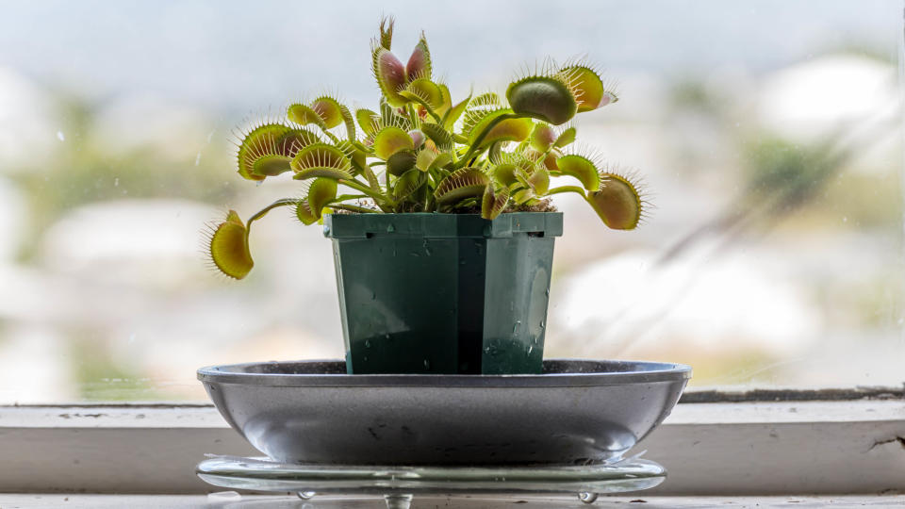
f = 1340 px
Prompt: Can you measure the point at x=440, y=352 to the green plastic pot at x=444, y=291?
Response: 0.9 inches

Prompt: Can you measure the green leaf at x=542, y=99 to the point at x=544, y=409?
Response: 4.3 inches

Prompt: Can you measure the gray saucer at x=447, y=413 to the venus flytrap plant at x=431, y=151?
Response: 4.0 inches

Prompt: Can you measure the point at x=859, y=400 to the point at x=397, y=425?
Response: 12.4 inches

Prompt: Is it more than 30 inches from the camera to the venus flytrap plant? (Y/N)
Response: N

